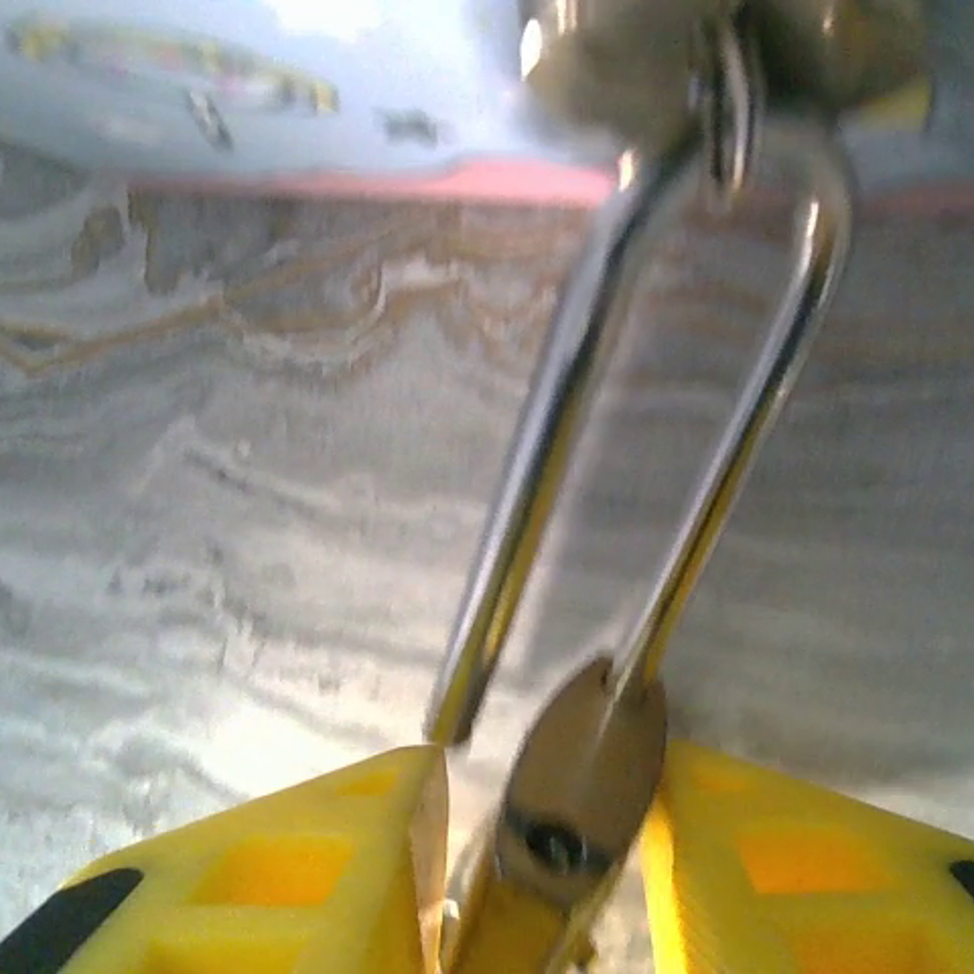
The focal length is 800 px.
[request] I want to know the distance between the gripper fingertips and the padlock @ column 563, row 406.
a) 0.009 m
b) 0.021 m
c) 0.044 m
[reply] c) 0.044 m
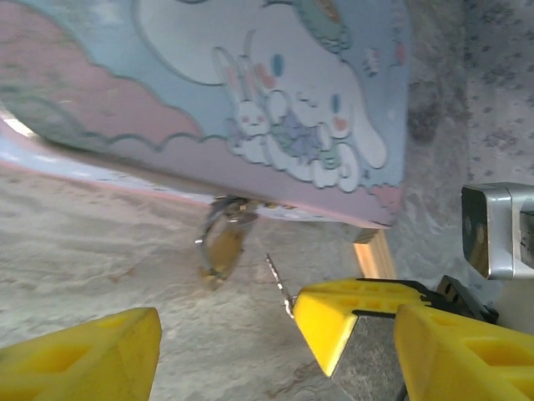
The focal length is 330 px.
[request] I want to know the distance between the gripper fingertips and the tin @ column 250, row 100.
a) 0.068 m
b) 0.037 m
[reply] a) 0.068 m
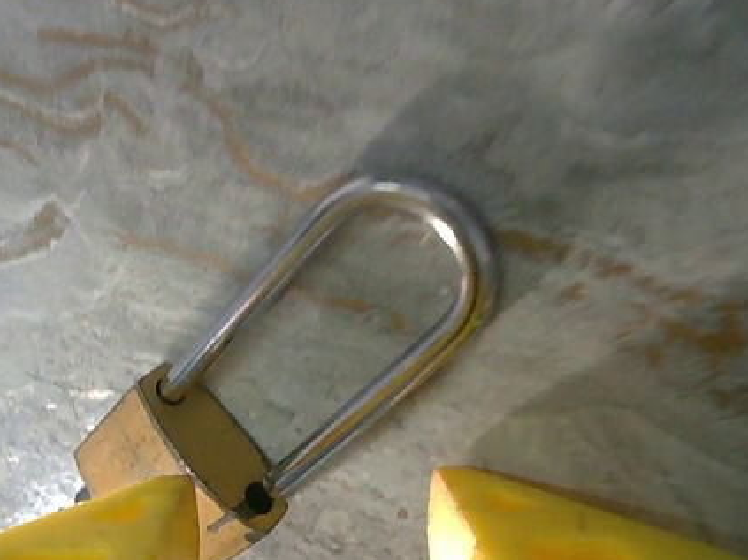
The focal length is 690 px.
[request] I want to know the distance between the gripper fingertips and the brass padlock @ column 174, row 447.
a) 0.012 m
b) 0.006 m
c) 0.003 m
d) 0.023 m
[reply] d) 0.023 m
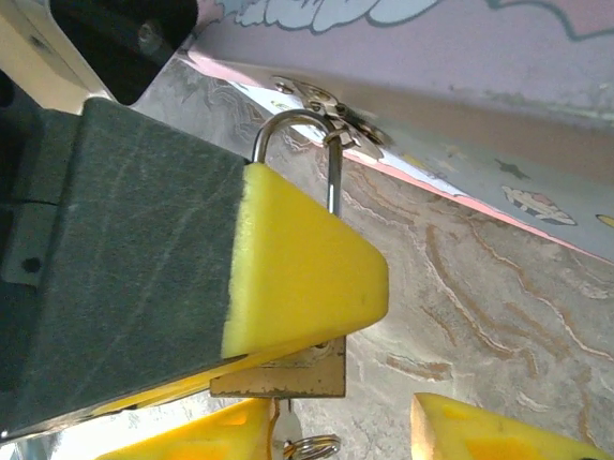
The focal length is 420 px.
[request] I want to know the distance between the gripper fingertips and the padlock @ column 281, row 377.
[reply] 0.018 m
